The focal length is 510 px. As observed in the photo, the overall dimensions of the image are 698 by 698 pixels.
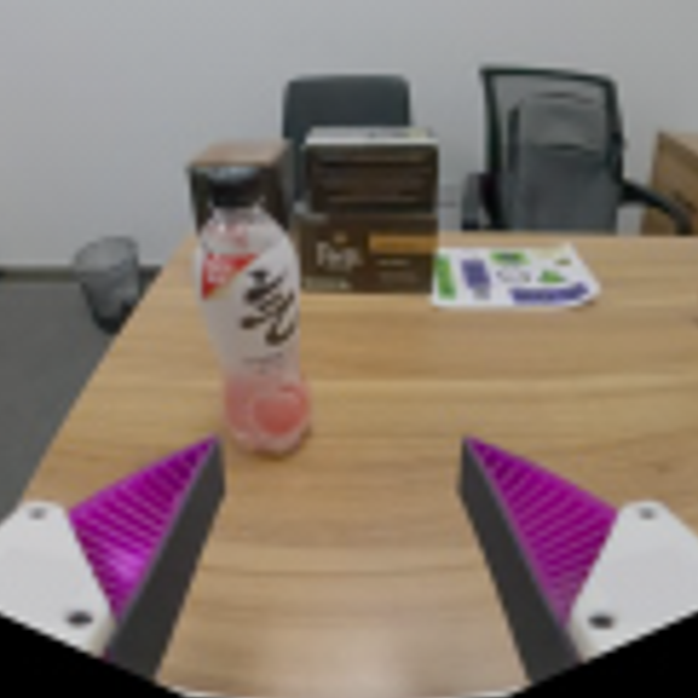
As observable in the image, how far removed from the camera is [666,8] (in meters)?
1.242

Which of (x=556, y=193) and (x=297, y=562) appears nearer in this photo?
(x=297, y=562)

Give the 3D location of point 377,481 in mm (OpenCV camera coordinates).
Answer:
(21, 97, 358)

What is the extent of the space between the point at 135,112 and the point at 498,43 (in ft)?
4.319

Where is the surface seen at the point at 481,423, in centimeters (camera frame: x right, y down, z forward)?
(10.6, 6.3, 39.7)

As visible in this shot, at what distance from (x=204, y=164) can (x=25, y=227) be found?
1889 mm

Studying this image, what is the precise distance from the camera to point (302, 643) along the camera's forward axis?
0.258 meters

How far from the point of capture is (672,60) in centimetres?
136.3

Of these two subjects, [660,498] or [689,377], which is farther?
[689,377]

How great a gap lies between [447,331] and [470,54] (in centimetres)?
136.4

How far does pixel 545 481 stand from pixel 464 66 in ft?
5.509

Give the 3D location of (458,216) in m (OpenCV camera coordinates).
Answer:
(0.389, -0.459, 1.707)

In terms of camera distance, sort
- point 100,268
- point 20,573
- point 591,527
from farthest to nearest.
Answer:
point 100,268 → point 591,527 → point 20,573

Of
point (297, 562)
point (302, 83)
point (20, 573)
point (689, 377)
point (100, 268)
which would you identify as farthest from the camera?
point (100, 268)

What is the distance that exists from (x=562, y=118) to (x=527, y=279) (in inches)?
31.20

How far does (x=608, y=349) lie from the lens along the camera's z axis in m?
0.460

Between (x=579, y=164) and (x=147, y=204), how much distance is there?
1533mm

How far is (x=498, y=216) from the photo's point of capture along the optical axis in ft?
4.053

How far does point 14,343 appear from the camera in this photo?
1649 mm

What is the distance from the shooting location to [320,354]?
47.6 centimetres

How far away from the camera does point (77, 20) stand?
133.8 cm

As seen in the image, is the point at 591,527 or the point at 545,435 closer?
the point at 591,527

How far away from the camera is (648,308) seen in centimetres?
50.8
